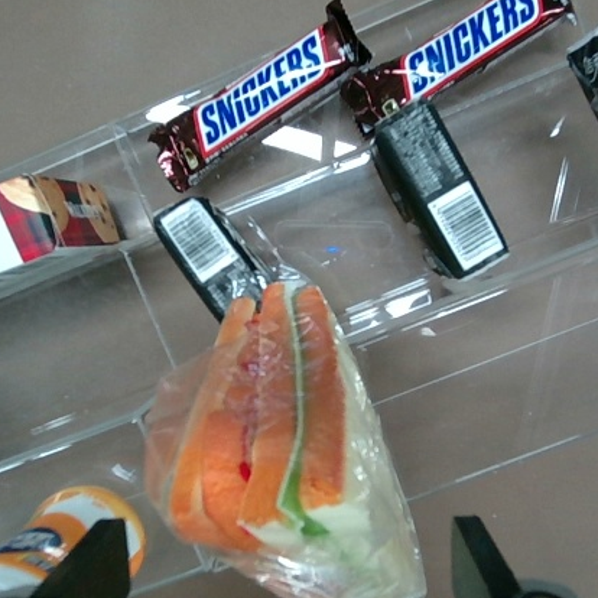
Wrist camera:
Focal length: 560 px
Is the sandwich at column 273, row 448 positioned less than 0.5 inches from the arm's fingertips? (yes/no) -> No
